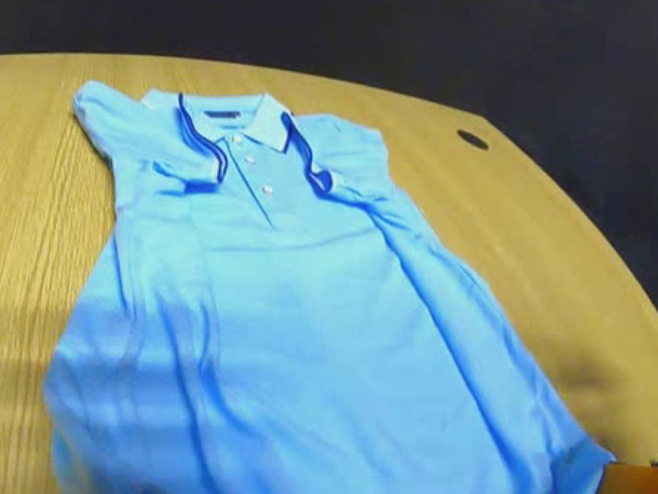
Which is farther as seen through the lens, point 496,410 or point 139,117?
point 139,117

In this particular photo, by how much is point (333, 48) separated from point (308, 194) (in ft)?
1.345

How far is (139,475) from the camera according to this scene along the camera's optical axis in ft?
0.587

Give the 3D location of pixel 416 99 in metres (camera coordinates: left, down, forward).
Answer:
(-0.176, -0.291, 0.809)

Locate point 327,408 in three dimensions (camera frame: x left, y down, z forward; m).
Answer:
(-0.004, 0.098, 0.248)

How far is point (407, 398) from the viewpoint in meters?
0.276

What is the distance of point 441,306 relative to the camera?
1.153 feet

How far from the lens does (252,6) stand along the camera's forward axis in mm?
603

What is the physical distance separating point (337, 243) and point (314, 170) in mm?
104

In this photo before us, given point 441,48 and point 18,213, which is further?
point 441,48

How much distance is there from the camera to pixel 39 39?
53.2 cm

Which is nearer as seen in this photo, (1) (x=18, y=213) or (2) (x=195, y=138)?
(1) (x=18, y=213)

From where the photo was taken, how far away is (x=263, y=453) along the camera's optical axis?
0.695ft

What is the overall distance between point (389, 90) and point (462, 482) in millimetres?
706

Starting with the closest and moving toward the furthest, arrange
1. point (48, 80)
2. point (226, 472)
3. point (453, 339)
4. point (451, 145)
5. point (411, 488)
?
point (226, 472)
point (411, 488)
point (453, 339)
point (48, 80)
point (451, 145)

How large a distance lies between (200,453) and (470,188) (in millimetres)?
479

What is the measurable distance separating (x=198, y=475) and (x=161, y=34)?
0.647 m

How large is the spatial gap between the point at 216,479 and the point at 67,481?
0.071 metres

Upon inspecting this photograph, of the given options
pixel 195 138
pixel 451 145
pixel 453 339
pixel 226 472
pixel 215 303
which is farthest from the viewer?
pixel 451 145

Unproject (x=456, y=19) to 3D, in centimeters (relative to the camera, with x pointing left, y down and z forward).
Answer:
(-25.4, -41.3, 68.4)

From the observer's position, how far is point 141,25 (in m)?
0.577

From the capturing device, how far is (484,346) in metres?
0.335

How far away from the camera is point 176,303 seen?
0.264m
